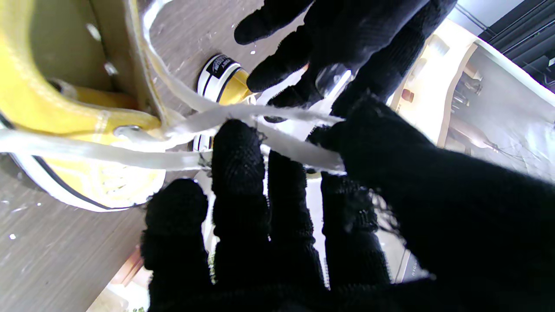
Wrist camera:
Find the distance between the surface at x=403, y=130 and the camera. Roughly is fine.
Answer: Roughly 0.07 metres
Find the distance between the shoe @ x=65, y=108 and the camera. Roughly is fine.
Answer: Roughly 0.09 metres
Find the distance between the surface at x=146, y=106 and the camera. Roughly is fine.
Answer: Roughly 0.12 metres
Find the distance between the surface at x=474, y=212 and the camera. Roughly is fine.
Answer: Roughly 0.05 metres
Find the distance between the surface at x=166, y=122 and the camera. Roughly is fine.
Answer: Roughly 0.12 metres
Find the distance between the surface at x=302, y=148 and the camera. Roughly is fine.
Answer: Roughly 0.10 metres
